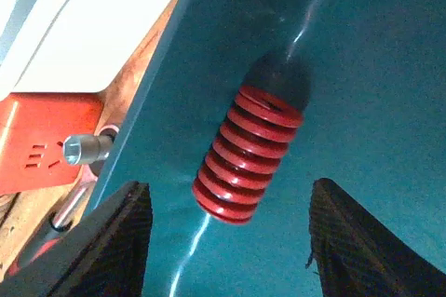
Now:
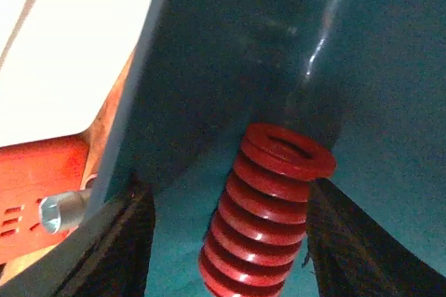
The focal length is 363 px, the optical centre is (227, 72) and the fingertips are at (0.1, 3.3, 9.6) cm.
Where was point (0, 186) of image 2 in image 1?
[32, 125]
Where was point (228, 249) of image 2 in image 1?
[217, 174]
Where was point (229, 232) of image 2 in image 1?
[218, 161]
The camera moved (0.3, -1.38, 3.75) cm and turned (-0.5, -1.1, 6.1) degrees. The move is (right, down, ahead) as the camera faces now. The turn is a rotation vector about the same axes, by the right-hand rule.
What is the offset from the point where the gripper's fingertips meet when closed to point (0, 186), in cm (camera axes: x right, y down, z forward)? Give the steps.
In image 1: (32, 125)
Lens distortion: small
With the camera's turn undone = (32, 125) rotated by (0.5, 1.1, -6.1) degrees = (48, 141)
Shift in x = 48 - 0 = 48 px
Pixels from centre = 48 - 227 = -179 px
Depth = (focal length × move right - pixels from centre × move ahead) / shift = (363 × 0.3 - (-179) × 3.75) / 48 = (108.9 - (-671.25)) / 48 = 780.15 / 48 = 16.3 cm
Right of the camera ≈ -10.4 cm
Down from the camera ≈ 5.2 cm
From the fingertips = (right, down, depth) - fingertips = (-10.4, 5.2, 16.3) - (0.1, 3.3, 9.6) = (-10.5, 1.9, 6.7) cm
If I closed now, would that point be between the fingertips? no
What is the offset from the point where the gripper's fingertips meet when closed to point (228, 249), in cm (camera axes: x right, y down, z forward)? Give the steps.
In image 1: (217, 174)
Lens distortion: small
With the camera's turn undone = (217, 174) rotated by (0.5, 1.1, -6.1) degrees = (235, 171)
Shift in y = 171 - 249 = -78 px
Pixels from centre = 171 - 72 = 99 px
Depth = (focal length × move down - pixels from centre × move ahead) / shift = (363 × (-1.38) - 99 × 3.75) / (-78) = (-500.94 - 371.25) / (-78) = -872.19 / (-78) = 11.2 cm
Right of the camera = (x - centre x) × depth / focal length = (228 - 227) × 11.2 / 363 = 0.0 cm
Down from the camera = (y - centre y) × depth / focal length = (249 - 72) × 11.2 / 363 = 5.5 cm
From the fingertips = (right, down, depth) - fingertips = (0.0, 5.5, 11.2) - (0.1, 3.3, 9.6) = (-0.1, 2.2, 1.6) cm
If I closed now, would that point be between the fingertips? no
